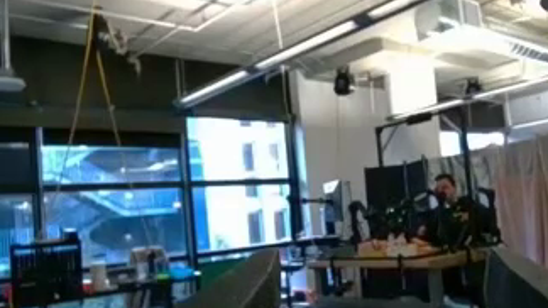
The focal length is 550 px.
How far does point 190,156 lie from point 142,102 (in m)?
0.554

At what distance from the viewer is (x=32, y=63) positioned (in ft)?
13.875

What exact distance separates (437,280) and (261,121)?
8.133ft

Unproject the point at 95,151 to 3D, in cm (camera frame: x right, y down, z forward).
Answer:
(-129.9, -1.0, 429.6)

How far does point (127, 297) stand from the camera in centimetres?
340.2

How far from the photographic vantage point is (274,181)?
15.873ft

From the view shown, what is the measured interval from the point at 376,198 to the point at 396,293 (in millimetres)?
638

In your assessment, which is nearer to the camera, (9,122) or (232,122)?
(9,122)

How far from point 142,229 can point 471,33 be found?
2.863 metres

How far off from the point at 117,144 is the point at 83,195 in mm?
458

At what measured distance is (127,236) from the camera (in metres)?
4.201

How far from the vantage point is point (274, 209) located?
15.748ft

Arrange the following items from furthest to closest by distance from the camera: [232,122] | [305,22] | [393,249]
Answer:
[232,122], [305,22], [393,249]

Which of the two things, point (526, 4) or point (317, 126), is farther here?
point (317, 126)

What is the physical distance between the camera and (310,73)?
5.026 meters

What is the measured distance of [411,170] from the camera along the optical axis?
11.215ft

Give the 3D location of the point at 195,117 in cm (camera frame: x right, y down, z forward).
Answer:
(-63.1, -29.3, 473.6)

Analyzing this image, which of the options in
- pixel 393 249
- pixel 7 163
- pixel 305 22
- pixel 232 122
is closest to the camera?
pixel 393 249

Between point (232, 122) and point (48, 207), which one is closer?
point (48, 207)

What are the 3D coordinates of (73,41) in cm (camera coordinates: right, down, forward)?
(-148.1, -83.4, 442.7)

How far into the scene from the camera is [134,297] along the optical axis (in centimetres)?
341.5

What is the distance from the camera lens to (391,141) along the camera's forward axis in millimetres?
4993

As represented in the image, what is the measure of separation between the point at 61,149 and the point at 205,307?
4381mm
